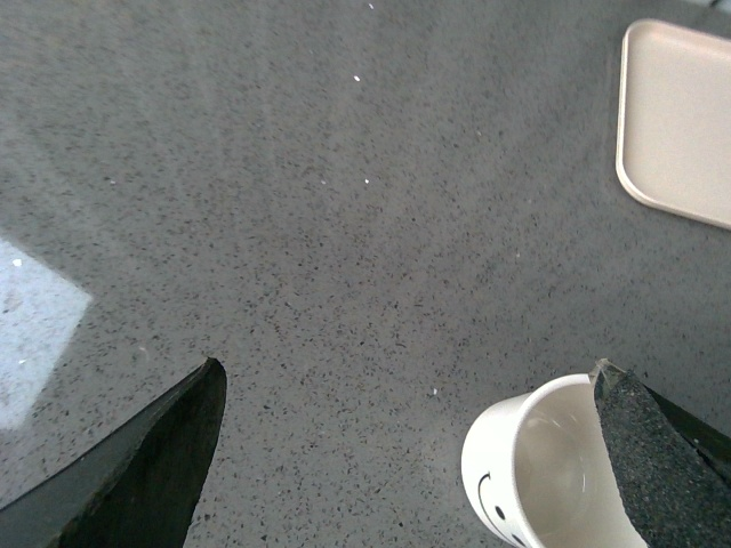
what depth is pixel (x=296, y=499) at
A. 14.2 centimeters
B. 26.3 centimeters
B
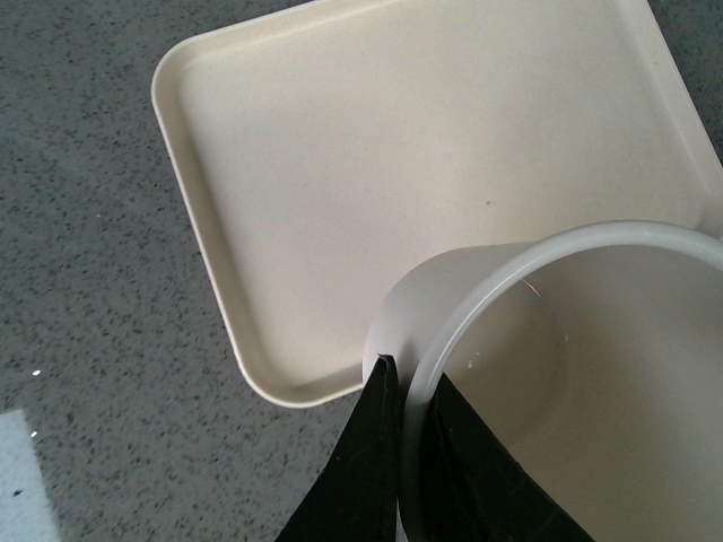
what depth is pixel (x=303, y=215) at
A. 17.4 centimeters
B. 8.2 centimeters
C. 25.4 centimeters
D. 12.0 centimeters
C
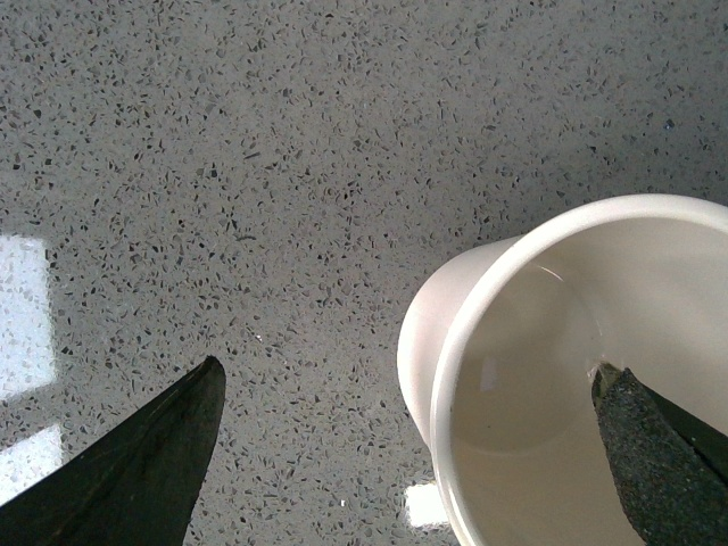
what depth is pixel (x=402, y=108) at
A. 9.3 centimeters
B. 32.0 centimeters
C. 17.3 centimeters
C
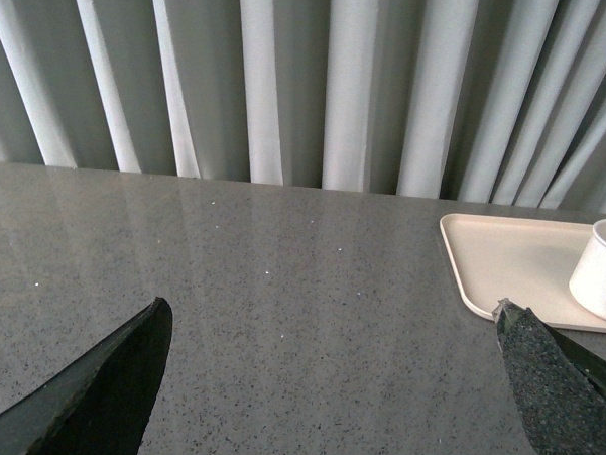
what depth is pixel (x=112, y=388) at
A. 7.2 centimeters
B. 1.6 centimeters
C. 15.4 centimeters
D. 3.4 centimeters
A
